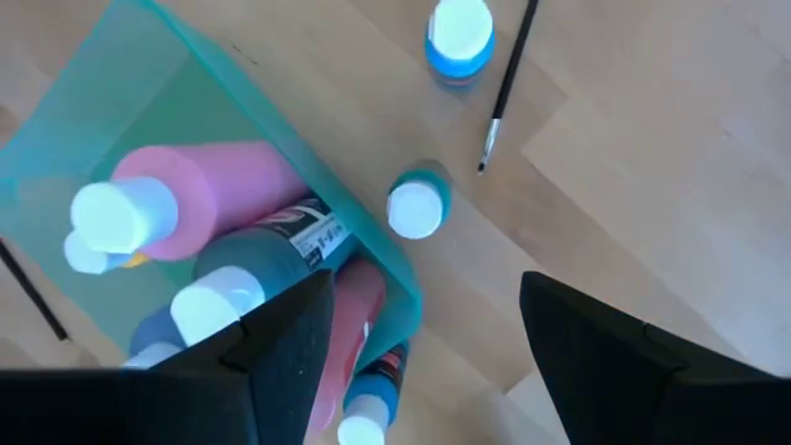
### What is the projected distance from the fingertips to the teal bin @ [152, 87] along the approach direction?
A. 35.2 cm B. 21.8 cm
B.

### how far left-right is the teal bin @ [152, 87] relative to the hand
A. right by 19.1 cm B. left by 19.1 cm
B.

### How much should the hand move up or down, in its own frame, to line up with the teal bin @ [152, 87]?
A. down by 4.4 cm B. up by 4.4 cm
B.

